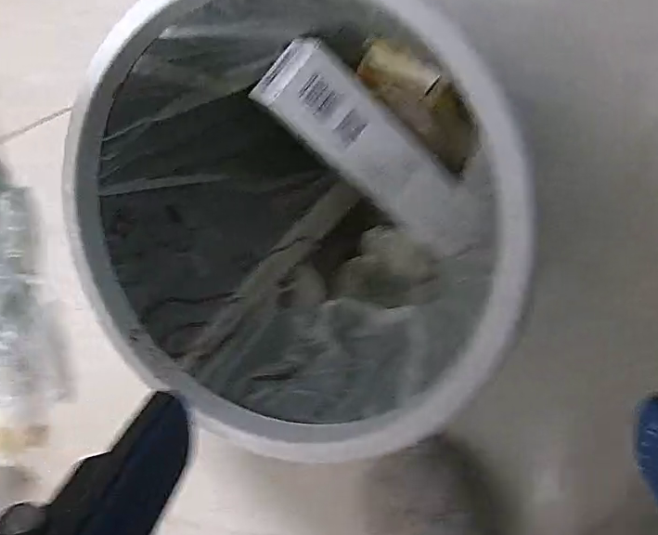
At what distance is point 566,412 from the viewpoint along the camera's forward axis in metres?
0.166

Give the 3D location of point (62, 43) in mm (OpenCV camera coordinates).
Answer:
(-117, -92, 212)

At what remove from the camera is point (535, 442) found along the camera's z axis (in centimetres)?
17.2

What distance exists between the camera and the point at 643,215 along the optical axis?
0.465 ft

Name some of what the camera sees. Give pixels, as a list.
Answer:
- trash bin [515, 202]
- smaller box [418, 91]
- long carton [367, 137]

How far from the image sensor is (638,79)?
5.25 inches

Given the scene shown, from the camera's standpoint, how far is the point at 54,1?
0.206 metres

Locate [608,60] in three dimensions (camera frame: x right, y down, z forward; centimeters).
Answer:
(7.5, -5.7, 13.5)

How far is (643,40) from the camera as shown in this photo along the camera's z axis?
13.0cm

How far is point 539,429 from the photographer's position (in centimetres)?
17.1

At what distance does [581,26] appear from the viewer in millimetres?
136
